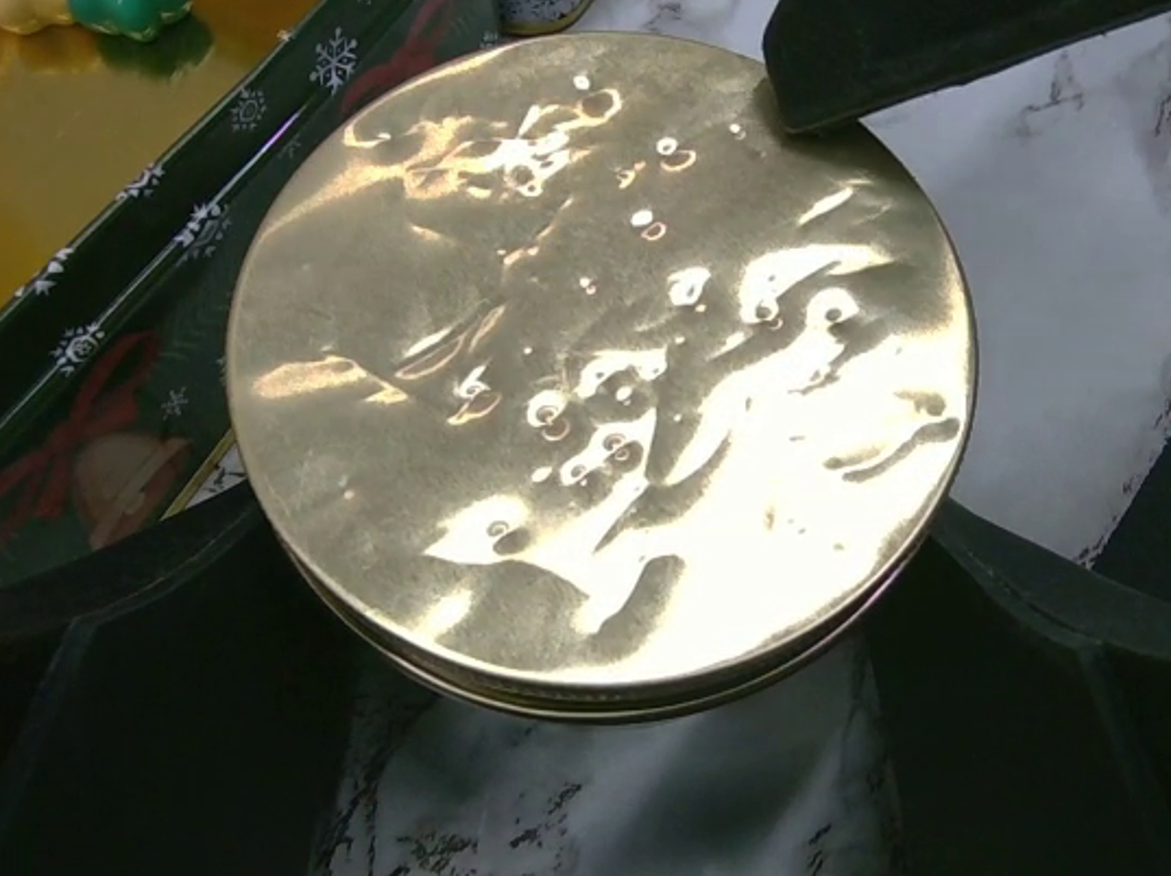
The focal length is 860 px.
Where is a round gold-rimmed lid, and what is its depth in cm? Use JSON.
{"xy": [602, 358], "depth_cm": 9.0}
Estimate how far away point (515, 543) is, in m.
0.08
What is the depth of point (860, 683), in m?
0.14
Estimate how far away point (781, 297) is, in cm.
9.4
